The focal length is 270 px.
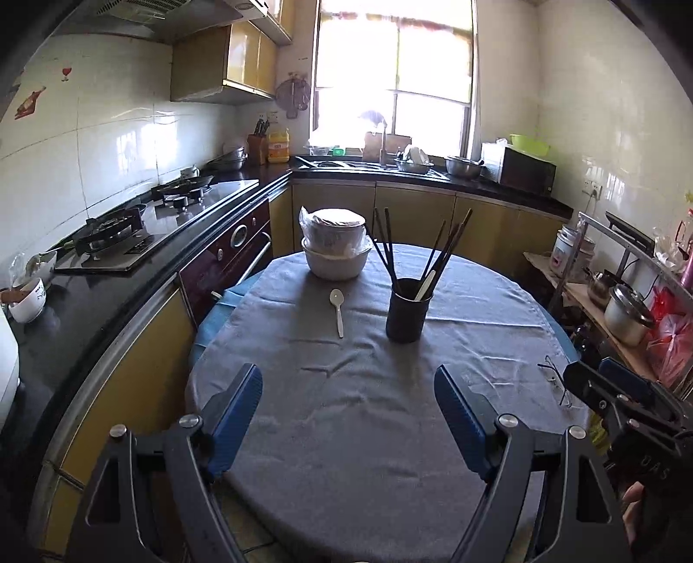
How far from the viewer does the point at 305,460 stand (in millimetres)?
310

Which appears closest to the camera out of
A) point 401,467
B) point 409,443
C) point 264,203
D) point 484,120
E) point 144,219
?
point 401,467

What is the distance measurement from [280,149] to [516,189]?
156.1 cm

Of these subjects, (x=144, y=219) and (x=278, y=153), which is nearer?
(x=144, y=219)

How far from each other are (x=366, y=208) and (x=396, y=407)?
3.662 ft

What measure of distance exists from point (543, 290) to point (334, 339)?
128.2 cm

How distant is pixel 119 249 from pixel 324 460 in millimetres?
597

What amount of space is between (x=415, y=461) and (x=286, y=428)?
7.55 inches

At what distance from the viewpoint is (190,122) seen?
1.012 meters

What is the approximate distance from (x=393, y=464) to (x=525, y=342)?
422mm

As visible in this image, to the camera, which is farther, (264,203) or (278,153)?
(278,153)

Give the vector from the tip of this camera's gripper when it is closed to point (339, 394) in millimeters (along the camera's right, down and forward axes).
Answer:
(-11, 121, 275)

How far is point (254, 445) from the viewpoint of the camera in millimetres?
320

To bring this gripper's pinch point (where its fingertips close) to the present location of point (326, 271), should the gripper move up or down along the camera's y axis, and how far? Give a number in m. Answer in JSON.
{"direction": "up", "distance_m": 0.098}

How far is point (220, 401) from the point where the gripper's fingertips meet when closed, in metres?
0.065

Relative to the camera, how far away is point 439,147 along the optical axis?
166.0 cm

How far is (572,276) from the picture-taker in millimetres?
822

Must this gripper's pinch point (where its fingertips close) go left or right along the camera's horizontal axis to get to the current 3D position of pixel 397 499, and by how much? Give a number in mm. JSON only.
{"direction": "right", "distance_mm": 66}

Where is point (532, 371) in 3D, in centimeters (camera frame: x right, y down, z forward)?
(38.7, 15.4, 43.7)

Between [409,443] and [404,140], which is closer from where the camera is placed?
[409,443]

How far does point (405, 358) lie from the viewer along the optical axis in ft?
1.556

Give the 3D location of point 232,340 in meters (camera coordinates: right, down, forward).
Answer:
(-0.225, 0.085, 0.488)

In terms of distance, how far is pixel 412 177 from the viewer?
1.213m

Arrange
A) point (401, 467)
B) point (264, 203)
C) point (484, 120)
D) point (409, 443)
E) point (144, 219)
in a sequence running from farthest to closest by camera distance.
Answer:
point (484, 120), point (264, 203), point (144, 219), point (409, 443), point (401, 467)

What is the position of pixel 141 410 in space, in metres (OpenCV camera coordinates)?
(-0.356, 0.197, 0.330)

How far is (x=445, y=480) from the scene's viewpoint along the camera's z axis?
28.2 centimetres

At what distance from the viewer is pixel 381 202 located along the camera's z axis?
128.9 cm
